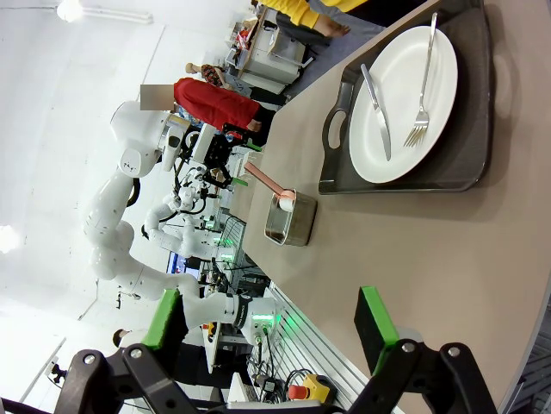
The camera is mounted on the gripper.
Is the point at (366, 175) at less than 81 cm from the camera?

Yes.

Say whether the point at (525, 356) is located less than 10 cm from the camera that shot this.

No.

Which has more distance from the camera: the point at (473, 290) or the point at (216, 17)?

point at (216, 17)

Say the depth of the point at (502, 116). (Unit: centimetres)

26

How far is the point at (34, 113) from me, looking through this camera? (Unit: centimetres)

381

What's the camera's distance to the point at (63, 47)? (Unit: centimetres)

377

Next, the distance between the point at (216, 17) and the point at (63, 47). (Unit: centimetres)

267

